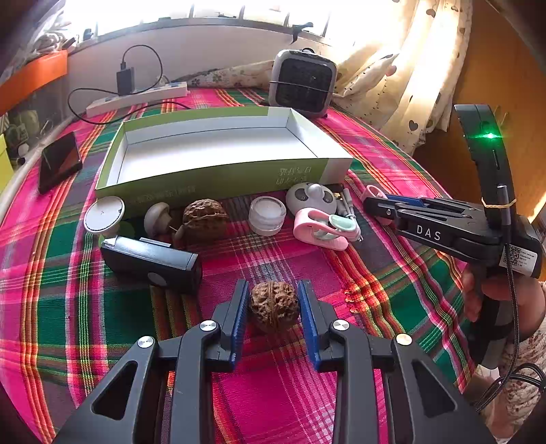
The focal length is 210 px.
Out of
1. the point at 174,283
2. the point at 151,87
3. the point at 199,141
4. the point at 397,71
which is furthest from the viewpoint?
the point at 397,71

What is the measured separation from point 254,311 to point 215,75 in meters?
0.569

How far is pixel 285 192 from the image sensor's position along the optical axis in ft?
0.644

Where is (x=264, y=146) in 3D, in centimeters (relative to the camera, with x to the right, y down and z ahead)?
(-1.1, -10.6, 24.7)

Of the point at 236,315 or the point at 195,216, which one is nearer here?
the point at 236,315

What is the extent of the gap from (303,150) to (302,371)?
24.4cm

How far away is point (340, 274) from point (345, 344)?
8.5cm

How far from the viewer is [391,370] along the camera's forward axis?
55 millimetres

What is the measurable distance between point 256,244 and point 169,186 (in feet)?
0.259

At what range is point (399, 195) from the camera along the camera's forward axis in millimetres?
191

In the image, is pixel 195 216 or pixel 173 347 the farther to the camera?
pixel 195 216

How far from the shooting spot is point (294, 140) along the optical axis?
27.3 centimetres

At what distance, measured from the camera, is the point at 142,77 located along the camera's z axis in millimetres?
369

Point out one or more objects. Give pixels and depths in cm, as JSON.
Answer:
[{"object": "pink holder", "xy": [321, 231], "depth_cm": 15.0}, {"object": "white disc", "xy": [103, 215], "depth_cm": 10.6}, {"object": "brown walnut", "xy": [275, 306], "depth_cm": 10.3}, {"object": "panda gadget", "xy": [311, 198], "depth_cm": 17.0}, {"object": "white jar", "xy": [267, 215], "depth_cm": 14.9}]

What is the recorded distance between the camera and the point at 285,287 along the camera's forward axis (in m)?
0.112

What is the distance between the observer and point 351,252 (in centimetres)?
16.4

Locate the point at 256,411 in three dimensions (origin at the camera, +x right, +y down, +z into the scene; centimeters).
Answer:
(-0.9, 9.5, 8.1)

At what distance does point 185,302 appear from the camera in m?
0.115
